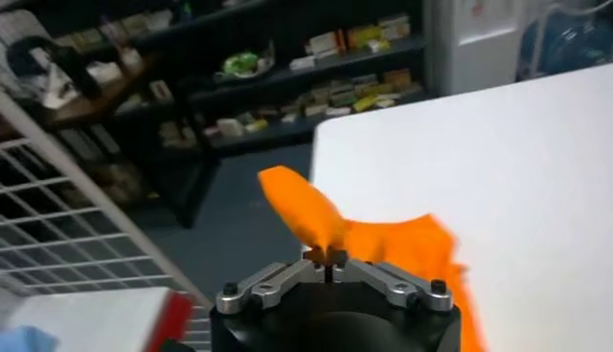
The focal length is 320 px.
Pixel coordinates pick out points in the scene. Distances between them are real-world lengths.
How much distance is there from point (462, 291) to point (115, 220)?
395mm

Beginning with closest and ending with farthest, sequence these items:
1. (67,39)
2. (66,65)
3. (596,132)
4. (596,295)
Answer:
(596,295)
(596,132)
(66,65)
(67,39)

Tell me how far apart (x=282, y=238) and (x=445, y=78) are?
116.7 cm

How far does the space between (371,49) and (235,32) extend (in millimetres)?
790

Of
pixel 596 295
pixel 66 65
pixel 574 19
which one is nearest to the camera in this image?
pixel 596 295

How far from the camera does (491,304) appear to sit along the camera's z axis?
0.31 metres

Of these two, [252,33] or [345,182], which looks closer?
[345,182]

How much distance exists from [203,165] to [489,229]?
1.85 metres

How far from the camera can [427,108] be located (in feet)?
1.87

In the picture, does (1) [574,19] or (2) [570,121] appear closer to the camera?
(2) [570,121]

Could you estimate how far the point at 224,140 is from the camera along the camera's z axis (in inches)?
80.08

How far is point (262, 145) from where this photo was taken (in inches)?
82.06

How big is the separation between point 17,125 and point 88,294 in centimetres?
32.3

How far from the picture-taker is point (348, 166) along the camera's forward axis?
51.6 cm

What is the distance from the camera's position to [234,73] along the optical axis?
5.546 ft

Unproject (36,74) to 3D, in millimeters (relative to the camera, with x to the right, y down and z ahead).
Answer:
(-1272, -489, 1453)

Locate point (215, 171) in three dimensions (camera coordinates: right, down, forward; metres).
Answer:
(-0.603, -0.047, 2.029)

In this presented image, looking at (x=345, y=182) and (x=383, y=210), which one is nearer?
(x=383, y=210)

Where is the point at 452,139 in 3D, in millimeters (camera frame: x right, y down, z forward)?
(225, -63, 493)

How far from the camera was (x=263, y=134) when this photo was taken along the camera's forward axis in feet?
6.42

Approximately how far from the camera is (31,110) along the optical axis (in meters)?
1.42

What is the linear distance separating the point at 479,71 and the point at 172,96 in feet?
5.23

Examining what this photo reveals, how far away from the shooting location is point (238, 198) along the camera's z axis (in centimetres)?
177.0
